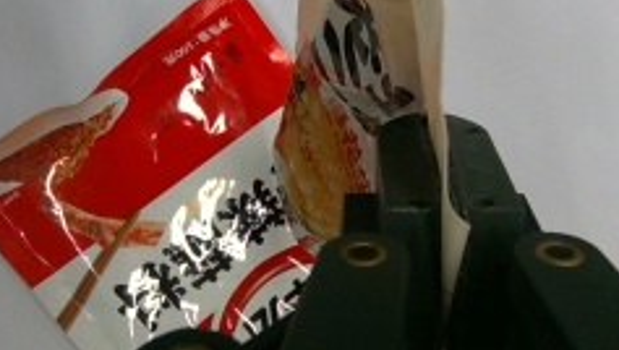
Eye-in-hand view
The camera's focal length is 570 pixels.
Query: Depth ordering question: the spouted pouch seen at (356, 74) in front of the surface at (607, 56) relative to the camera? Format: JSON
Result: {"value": true}
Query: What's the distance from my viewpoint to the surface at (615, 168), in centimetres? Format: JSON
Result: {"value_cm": 32.0}
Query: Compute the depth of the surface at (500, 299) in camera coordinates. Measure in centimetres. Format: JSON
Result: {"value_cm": 7.8}
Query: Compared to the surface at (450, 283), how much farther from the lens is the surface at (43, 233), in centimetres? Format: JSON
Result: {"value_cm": 18.1}
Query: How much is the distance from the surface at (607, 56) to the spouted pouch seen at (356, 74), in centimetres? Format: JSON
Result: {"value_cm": 28.3}
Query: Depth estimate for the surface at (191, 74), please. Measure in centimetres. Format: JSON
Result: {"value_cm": 27.2}
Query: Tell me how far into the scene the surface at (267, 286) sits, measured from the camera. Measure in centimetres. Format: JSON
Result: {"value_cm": 27.9}
